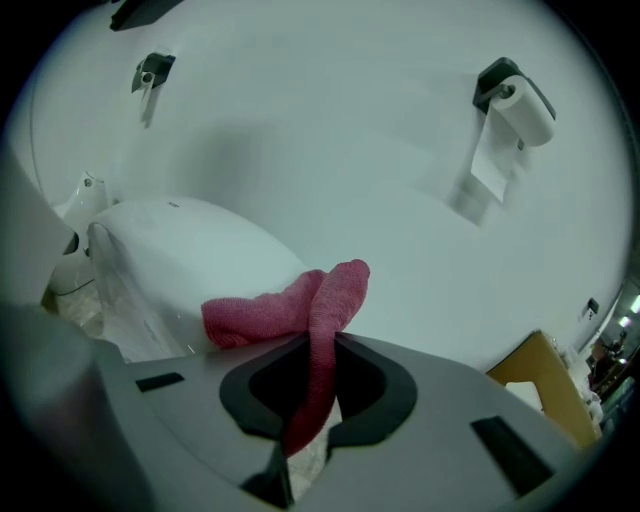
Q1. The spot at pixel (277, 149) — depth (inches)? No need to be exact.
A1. ~11 in

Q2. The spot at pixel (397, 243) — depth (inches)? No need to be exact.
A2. ~12 in

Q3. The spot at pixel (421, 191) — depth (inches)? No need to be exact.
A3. ~10 in

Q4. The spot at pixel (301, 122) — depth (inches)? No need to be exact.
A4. ~9 in

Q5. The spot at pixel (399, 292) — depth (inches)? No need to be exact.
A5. ~13 in

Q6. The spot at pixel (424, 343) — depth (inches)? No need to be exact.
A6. ~15 in

